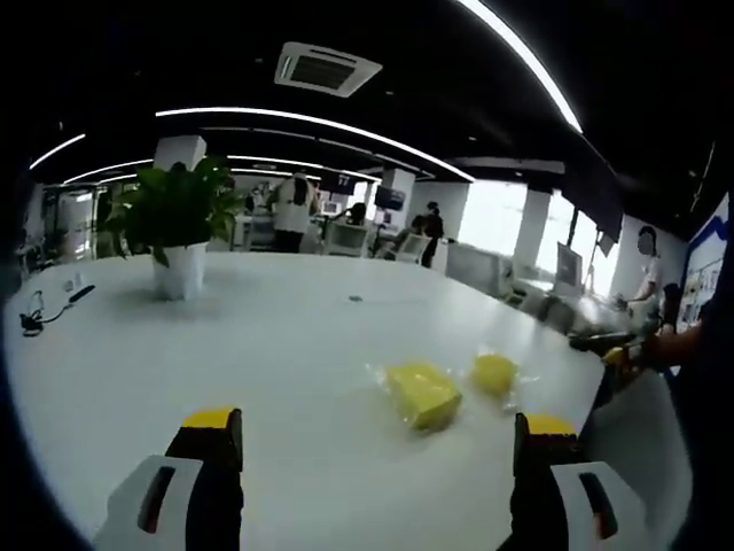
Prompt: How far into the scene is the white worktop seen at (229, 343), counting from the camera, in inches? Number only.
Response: 13.4

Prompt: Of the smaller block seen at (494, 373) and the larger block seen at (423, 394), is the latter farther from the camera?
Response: no

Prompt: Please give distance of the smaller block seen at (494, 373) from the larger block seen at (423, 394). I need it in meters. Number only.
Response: 0.155

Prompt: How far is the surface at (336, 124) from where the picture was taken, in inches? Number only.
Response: 129.7

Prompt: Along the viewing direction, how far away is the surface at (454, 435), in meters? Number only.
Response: 0.261

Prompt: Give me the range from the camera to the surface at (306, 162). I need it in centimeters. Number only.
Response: 559.9

